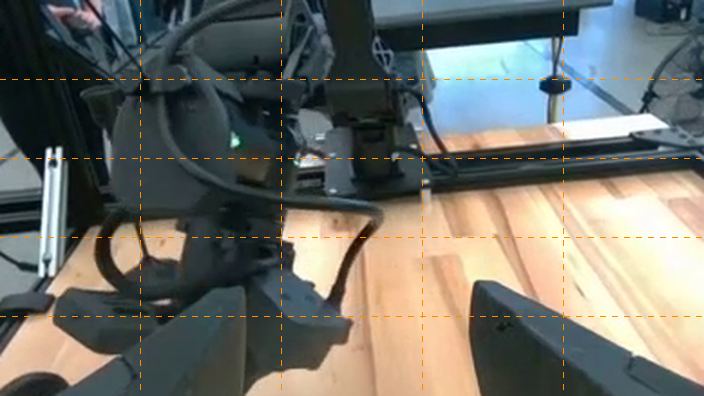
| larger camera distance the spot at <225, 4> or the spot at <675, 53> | the spot at <675, 53> |
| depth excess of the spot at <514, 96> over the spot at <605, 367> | 3255 mm |
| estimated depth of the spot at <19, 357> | 486 mm |
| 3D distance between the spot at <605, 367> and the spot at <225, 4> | 289 mm |
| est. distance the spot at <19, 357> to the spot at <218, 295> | 491 mm |
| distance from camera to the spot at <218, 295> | 94 mm |
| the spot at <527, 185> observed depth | 685 mm |
